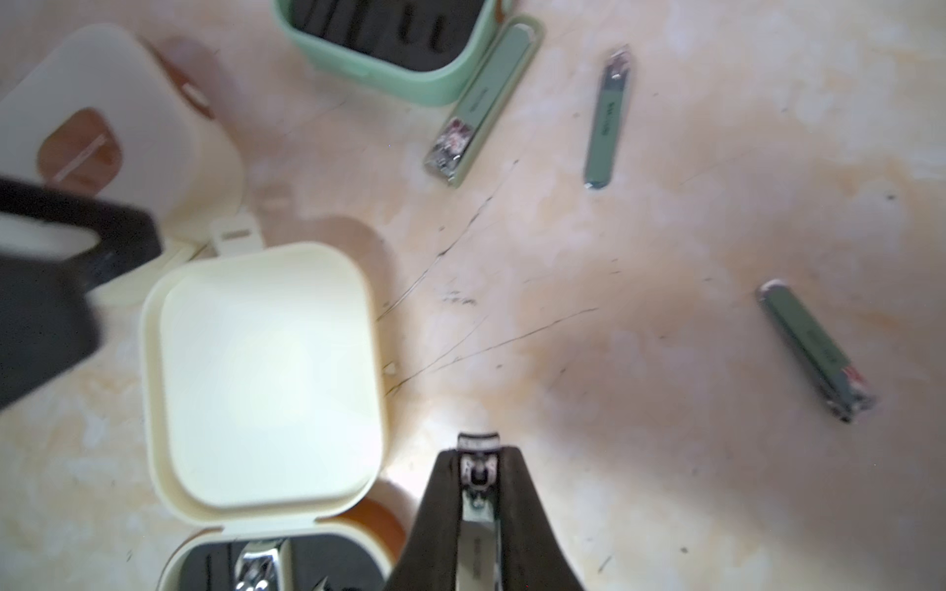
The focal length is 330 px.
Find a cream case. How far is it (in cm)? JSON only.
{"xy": [266, 378], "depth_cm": 15.7}
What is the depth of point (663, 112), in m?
0.160
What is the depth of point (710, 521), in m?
0.139
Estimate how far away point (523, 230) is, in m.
0.160
